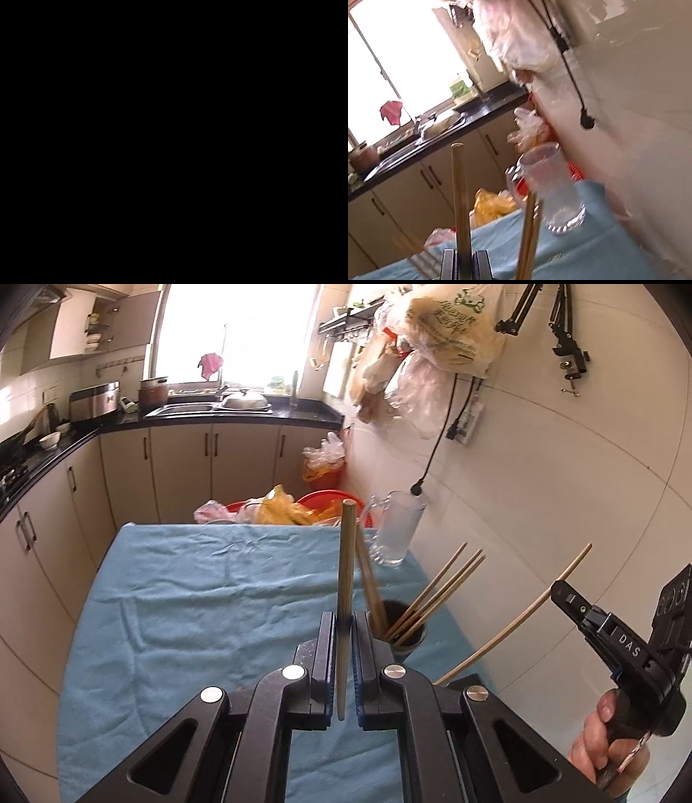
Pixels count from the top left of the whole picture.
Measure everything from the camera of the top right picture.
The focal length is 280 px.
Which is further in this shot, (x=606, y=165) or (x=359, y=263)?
(x=359, y=263)

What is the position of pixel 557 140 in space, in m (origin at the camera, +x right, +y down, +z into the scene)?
(0.179, 0.000, 1.344)

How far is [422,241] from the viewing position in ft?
5.252

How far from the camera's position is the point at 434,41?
6.257 feet

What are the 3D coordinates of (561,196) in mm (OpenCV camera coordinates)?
(76, 98, 482)

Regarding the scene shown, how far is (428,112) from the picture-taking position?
6.410 feet

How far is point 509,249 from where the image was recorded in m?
0.514

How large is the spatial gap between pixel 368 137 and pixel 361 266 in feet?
3.408

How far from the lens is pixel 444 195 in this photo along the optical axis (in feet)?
5.090

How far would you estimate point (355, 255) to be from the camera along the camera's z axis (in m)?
1.454

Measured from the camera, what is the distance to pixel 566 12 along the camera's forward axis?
507mm

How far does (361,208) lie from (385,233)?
0.225 metres

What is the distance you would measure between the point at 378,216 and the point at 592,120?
1.431 metres

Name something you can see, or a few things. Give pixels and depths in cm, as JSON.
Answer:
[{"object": "holder", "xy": [557, 189], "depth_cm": 47.7}]

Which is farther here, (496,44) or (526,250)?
(496,44)

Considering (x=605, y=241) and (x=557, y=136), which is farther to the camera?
(x=557, y=136)

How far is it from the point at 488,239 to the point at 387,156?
5.368 feet

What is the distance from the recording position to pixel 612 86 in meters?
0.510
